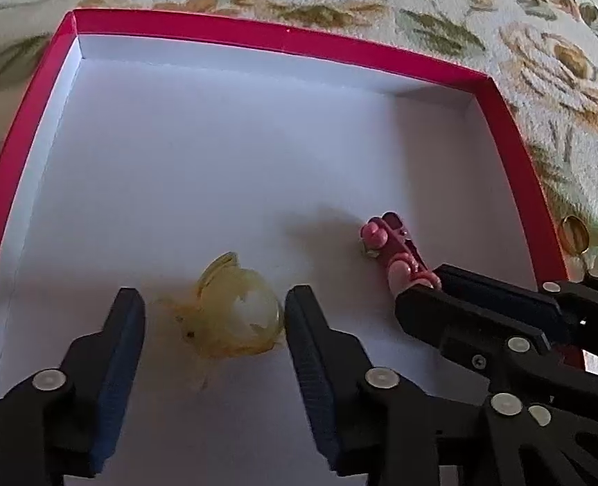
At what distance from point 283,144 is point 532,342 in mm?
122

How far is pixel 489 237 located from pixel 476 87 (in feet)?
0.267

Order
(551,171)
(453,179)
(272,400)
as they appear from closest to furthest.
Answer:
1. (272,400)
2. (453,179)
3. (551,171)

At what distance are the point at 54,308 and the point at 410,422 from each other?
0.111m

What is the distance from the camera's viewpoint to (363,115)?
19.3 cm

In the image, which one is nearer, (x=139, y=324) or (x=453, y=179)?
(x=139, y=324)

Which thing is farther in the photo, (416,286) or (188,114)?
(188,114)

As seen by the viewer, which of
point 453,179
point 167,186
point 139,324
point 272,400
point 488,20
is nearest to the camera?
point 139,324

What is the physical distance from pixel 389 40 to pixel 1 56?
0.725ft

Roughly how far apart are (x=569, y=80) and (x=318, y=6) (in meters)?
0.198

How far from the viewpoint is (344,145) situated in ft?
0.600

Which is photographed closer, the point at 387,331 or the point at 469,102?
the point at 387,331

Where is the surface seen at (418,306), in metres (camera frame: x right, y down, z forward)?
(0.041, 0.022, 0.140)

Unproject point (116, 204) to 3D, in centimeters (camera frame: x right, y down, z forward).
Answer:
(-6.5, -1.3, 14.3)

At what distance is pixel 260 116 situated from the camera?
17.7cm

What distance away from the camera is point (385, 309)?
15.4cm

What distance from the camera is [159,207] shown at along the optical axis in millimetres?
147

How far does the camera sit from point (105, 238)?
5.37 inches

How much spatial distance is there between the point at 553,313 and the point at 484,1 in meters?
0.266

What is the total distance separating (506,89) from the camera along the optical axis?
0.772 feet

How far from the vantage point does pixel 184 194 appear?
15.2cm

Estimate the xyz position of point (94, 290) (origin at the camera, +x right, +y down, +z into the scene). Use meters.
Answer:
(-0.066, 0.017, 0.128)

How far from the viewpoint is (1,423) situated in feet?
0.190
